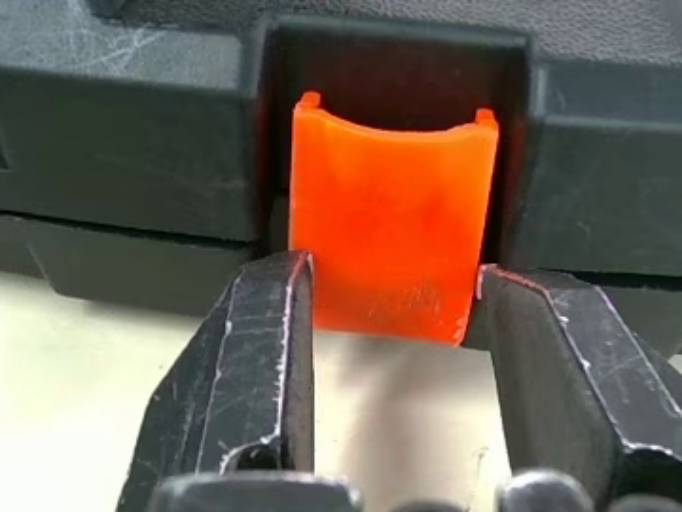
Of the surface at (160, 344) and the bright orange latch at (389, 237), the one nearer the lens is the bright orange latch at (389, 237).
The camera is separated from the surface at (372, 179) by 10 cm.
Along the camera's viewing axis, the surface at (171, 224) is 11 cm out.
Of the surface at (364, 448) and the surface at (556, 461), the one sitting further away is the surface at (364, 448).
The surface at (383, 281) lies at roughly 11 cm from the camera.
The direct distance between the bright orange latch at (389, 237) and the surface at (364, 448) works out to 4 cm.
